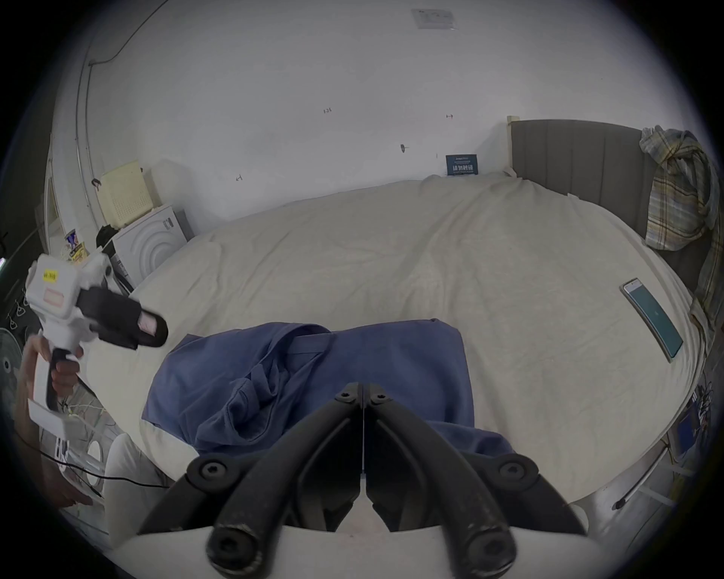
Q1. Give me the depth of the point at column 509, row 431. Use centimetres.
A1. I'd say 12.3 cm.

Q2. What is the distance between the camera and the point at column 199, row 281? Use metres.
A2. About 0.492 m from the camera.

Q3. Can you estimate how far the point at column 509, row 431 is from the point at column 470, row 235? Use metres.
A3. roughly 0.345 m

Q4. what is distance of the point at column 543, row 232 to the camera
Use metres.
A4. I'd say 0.327 m.

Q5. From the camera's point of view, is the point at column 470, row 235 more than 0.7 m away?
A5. No

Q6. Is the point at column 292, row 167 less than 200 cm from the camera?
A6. Yes

